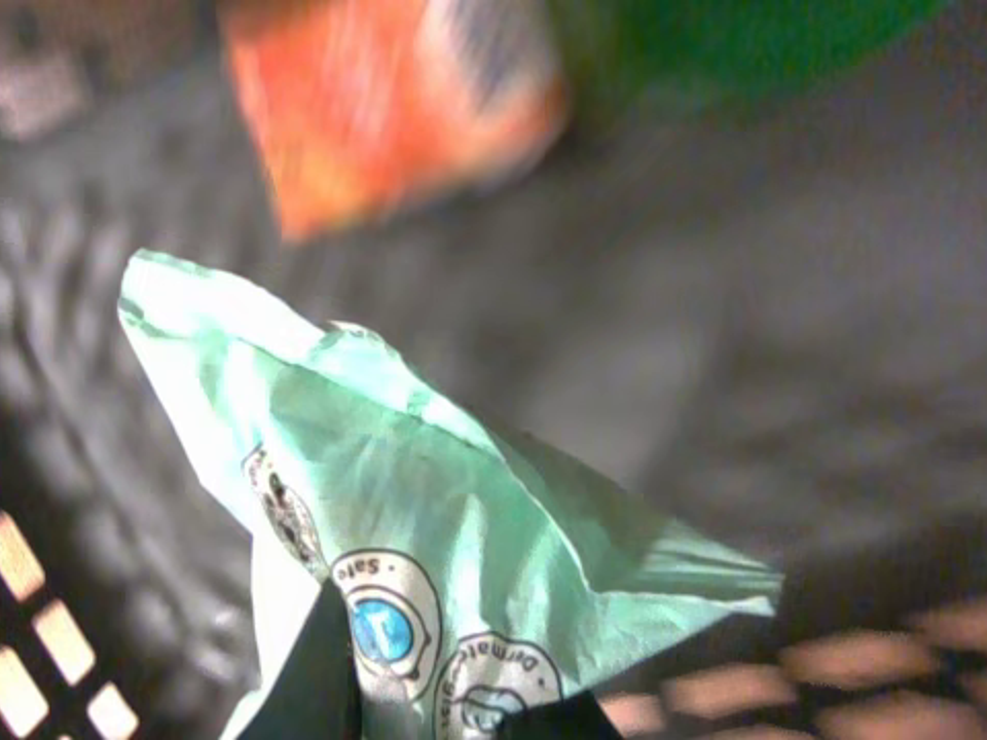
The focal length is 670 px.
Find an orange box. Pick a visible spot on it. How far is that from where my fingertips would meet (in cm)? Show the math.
Where the fingertips would meet: pixel (407, 607), depth ~ 9.5 cm
Orange box: pixel (401, 91), depth ~ 16.2 cm
Ahead = object depth - fingertip depth = 16.2 - 9.5 = 6.7 cm
Right of the fingertips ~ -0.2 cm
Down from the fingertips ~ -10.2 cm
Distance = sqrt(ahead**2 + right**2 + down**2) = sqrt(6.7**2 + (-0.2)**2 + (-10.2)**2) = 12.2 cm
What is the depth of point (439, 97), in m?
0.162
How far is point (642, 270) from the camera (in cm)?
19.3
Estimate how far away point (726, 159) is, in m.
0.183
